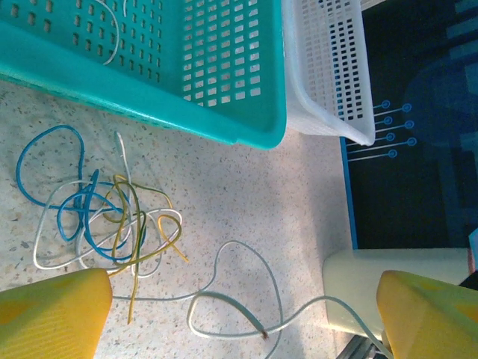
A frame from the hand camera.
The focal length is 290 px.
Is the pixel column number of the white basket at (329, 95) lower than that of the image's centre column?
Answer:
no
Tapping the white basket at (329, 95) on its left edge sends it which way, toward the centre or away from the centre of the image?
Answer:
away from the centre
